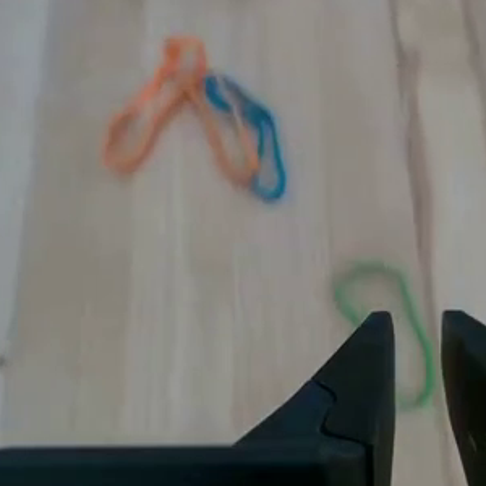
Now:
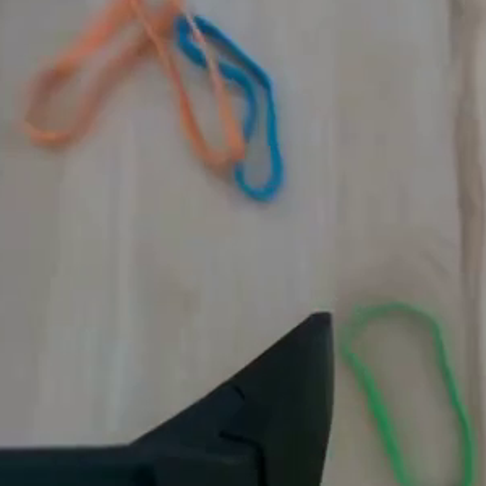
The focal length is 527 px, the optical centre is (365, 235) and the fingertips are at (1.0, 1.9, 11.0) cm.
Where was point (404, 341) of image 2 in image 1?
[380, 289]
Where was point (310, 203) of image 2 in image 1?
[307, 201]
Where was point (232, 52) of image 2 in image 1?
[246, 99]
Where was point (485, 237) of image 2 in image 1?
[433, 217]
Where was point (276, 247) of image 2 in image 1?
[285, 232]
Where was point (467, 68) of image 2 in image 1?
[412, 101]
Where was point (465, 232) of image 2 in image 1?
[418, 214]
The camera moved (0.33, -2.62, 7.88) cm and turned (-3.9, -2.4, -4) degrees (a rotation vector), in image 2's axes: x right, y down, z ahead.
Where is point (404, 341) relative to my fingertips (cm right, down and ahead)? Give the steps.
In image 1: (380, 289)
Lens distortion: small
Without the rotation = (380, 289) rotated by (3.9, 2.4, 4) degrees = (399, 255)
Parallax in y = 255 - 341 = -86 px
Pixels from centre = 255 - 235 = 20 px
Depth = (focal length * move down - pixels from centre * move ahead) / parallax = (527 * (-2.62) - 20 * 7.88) / (-86) = (-1380.74 - 157.6) / (-86) = -1538.34 / (-86) = 17.9 cm
Right of the camera = (x - centre x) * depth / focal length = (404 - 365) * 17.9 / 527 = 1.3 cm
Down from the camera = (y - centre y) * depth / focal length = (341 - 235) * 17.9 / 527 = 3.6 cm
From the fingertips = (right, down, depth) - fingertips = (1.3, 3.6, 17.9) - (1.0, 1.9, 11.0) = (0.3, 1.7, 6.9) cm
Between the fingers? no
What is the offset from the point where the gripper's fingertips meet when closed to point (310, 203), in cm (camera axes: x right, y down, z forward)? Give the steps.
In image 1: (307, 201)
Lens distortion: small
Without the rotation = (307, 201) rotated by (3.9, 2.4, 4) degrees = (333, 162)
Parallax in y = 162 - 203 = -41 px
Pixels from centre = 162 - 235 = -73 px
Depth = (focal length * move down - pixels from centre * move ahead) / parallax = (527 * (-2.62) - (-73) * 7.88) / (-41) = (-1380.74 - (-575.24)) / (-41) = -805.5 / (-41) = 19.6 cm
Right of the camera = (x - centre x) * depth / focal length = (310 - 365) * 19.6 / 527 = -2.0 cm
Down from the camera = (y - centre y) * depth / focal length = (203 - 235) * 19.6 / 527 = -1.2 cm
From the fingertips = (right, down, depth) - fingertips = (-2.0, -1.2, 19.6) - (1.0, 1.9, 11.0) = (-3.0, -3.1, 8.6) cm
Between the fingers? no
